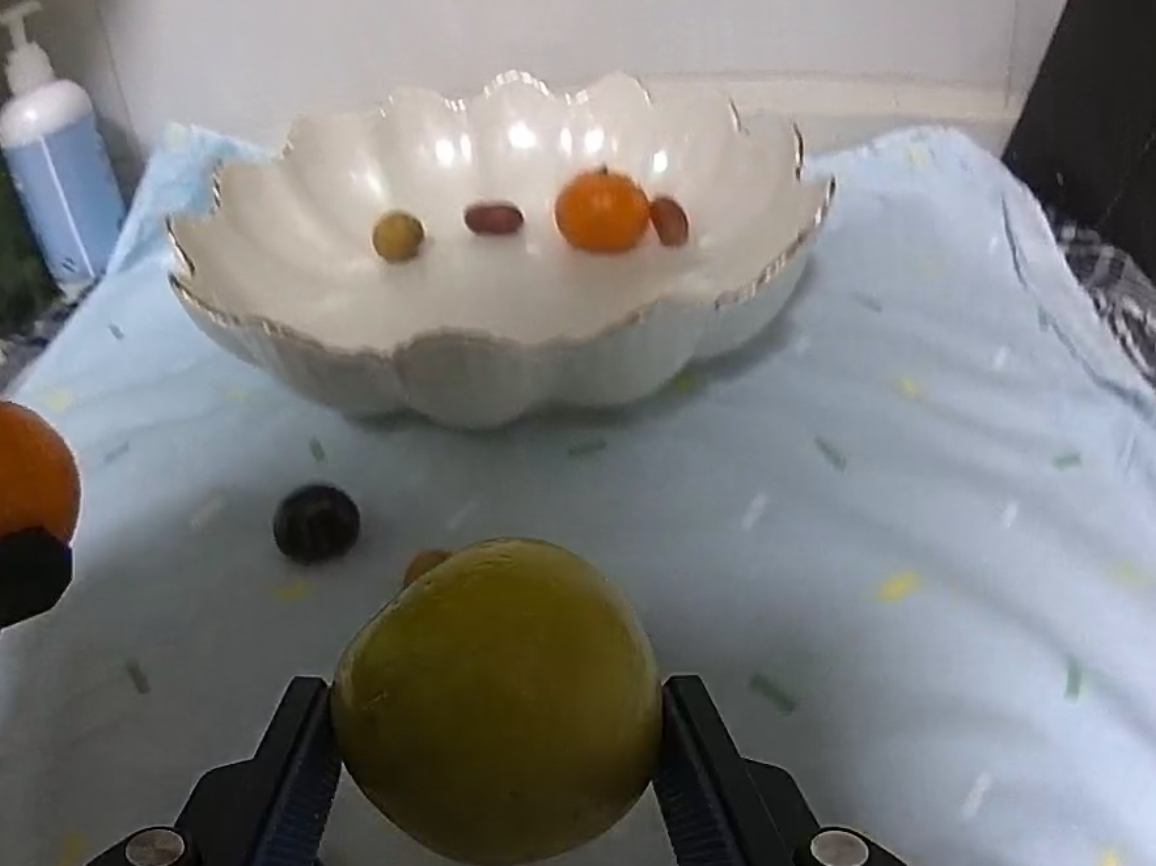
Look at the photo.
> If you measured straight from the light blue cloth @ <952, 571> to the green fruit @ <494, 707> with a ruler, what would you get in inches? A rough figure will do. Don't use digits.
Eight inches.
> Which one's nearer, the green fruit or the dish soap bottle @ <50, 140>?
The green fruit.
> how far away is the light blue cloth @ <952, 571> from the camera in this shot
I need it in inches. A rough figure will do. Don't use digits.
Nine inches.
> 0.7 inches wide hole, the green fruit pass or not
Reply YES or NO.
NO.
